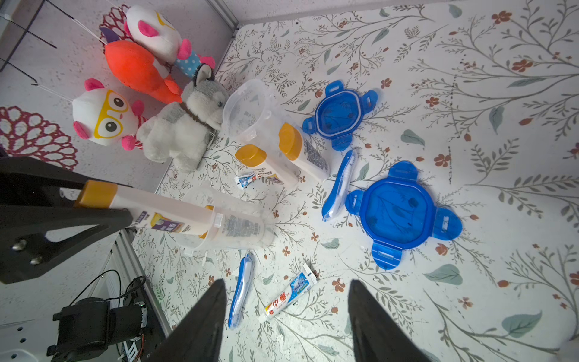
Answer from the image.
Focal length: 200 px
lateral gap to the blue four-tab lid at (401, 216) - 14.5 centimetres right
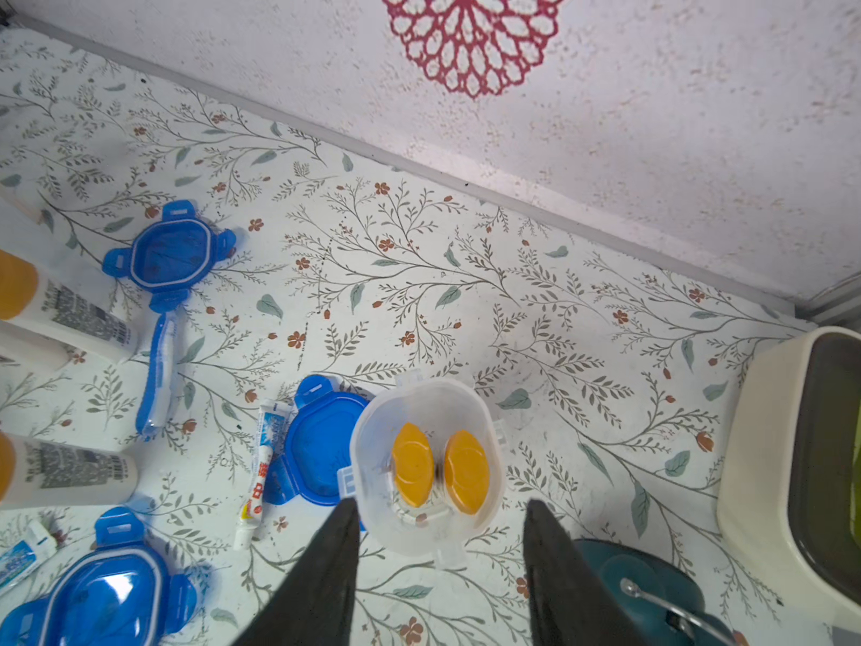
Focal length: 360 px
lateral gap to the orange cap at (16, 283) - 28.7 centimetres left
